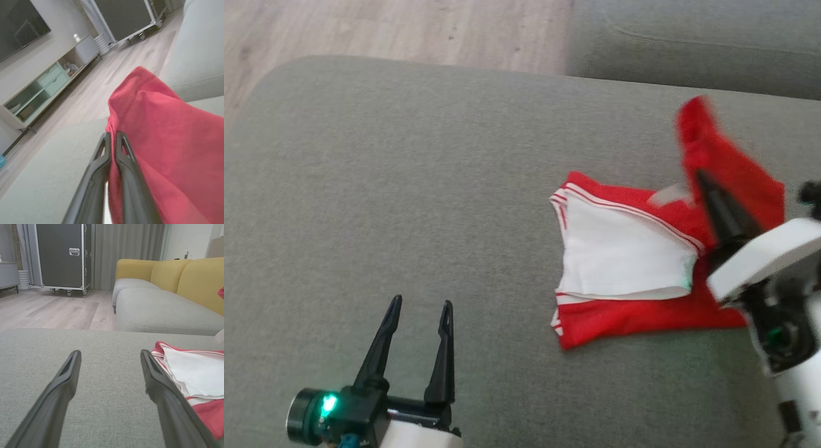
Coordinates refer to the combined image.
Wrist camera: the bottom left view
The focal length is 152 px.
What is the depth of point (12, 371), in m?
0.266
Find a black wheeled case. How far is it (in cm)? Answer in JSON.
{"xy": [63, 255], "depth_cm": 229.9}
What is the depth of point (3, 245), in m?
2.554
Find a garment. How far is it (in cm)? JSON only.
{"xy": [215, 373], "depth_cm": 24.8}
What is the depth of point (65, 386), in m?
0.074
